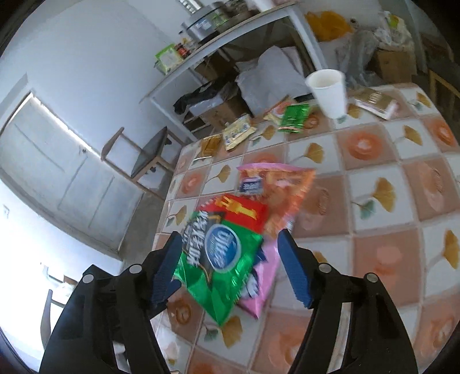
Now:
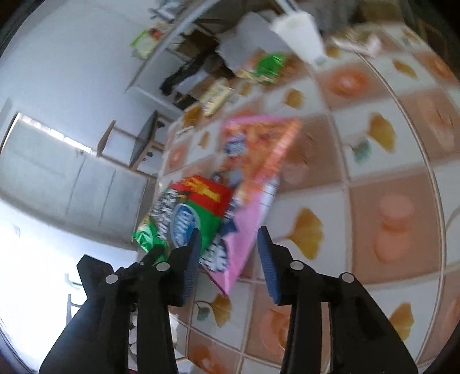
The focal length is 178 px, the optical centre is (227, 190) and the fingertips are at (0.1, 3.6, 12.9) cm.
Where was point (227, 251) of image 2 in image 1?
[258, 278]
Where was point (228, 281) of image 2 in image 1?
[258, 306]
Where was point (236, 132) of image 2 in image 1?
[253, 174]
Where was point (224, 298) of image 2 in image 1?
[236, 321]
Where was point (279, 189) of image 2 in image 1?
[295, 233]
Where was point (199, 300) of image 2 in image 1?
[207, 322]
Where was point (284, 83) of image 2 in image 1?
[307, 134]
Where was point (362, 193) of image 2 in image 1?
[364, 243]
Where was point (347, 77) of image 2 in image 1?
[363, 140]
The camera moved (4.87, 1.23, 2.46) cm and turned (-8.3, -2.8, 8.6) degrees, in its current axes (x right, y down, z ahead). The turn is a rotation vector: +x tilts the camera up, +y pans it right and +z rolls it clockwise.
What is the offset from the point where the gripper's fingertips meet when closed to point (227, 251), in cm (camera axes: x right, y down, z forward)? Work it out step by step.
Match in image 1: (258, 278)
Lens distortion: too large to triangulate
Estimated depth ≈ 16.9 cm
Right of the camera ≈ -0.1 cm
Down from the camera ≈ 6.0 cm
From the fingertips = (right, down, depth) - fingertips = (-0.1, 6.0, 16.9) - (0.1, 3.6, 12.9) = (-0.2, 2.4, 4.0) cm
Between the fingers? no
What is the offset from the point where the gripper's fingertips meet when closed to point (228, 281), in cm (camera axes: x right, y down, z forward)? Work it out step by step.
Match in image 1: (258, 306)
Lens distortion: too large to triangulate
Estimated depth ≈ 16.2 cm
Right of the camera ≈ 0.1 cm
Down from the camera ≈ 9.2 cm
From the fingertips = (right, down, depth) - fingertips = (0.1, 9.2, 16.2) - (0.1, 3.6, 12.9) = (0.0, 5.6, 3.3) cm
Between the fingers? no
